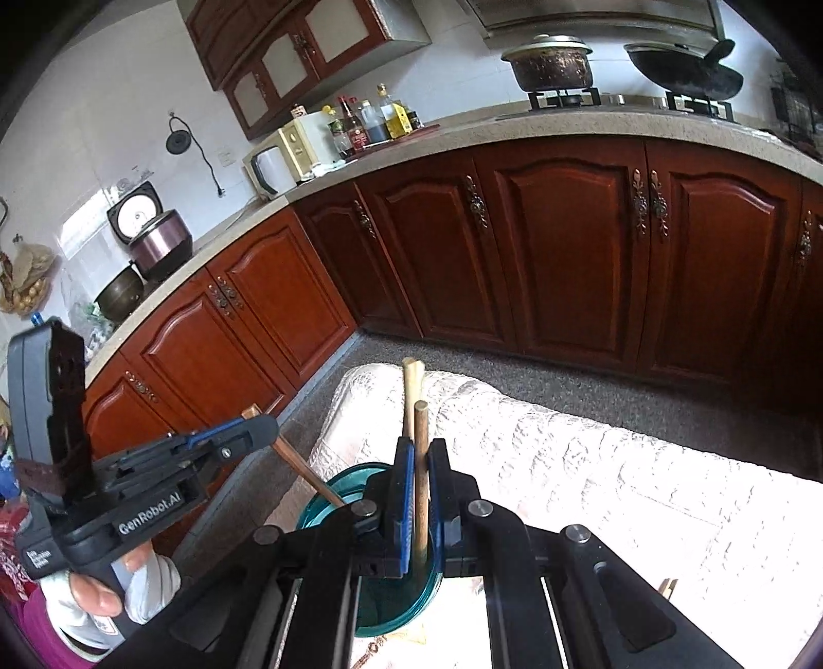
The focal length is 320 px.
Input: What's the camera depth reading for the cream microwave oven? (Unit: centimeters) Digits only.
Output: 104.2
